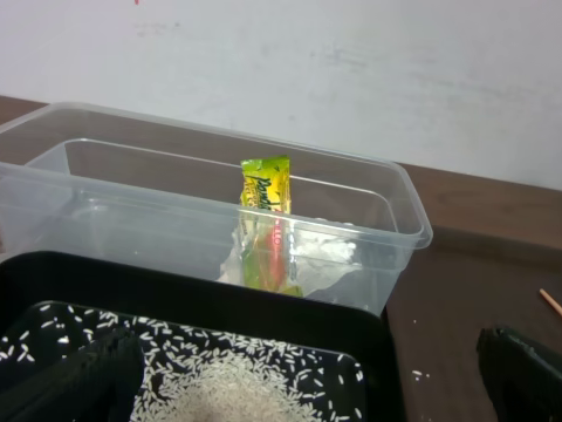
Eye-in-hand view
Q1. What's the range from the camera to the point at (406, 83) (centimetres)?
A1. It's roughly 55.0 cm from the lens.

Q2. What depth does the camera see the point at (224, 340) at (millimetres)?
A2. Maybe 281 mm.

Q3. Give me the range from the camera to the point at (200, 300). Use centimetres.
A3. Somewhere near 27.8 cm.

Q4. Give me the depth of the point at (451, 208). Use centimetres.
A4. It's roughly 51.3 cm from the lens.

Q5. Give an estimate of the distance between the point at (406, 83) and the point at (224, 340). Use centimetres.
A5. Looks like 45.1 cm.

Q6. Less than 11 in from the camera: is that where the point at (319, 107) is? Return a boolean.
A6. false

